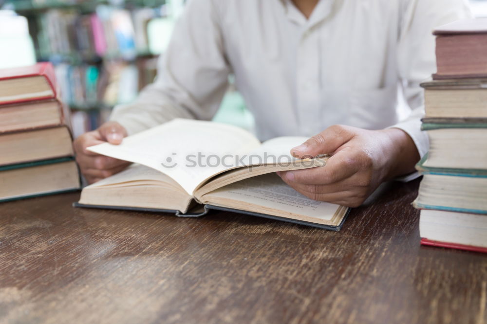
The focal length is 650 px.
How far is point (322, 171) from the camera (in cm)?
68.4
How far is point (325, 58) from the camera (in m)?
1.060
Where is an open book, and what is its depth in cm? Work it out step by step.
Pixel: (208, 175)
Opposite edges: (89, 150), (346, 208)
Apparent span = √((346 - 89)² + (208 - 150)²) = 263 px
Physical span ≈ 31.0 cm
Distance = focal length · physical span / apparent span = 650 · 31.0 / 263 = 76.6 cm
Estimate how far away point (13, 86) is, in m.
0.820
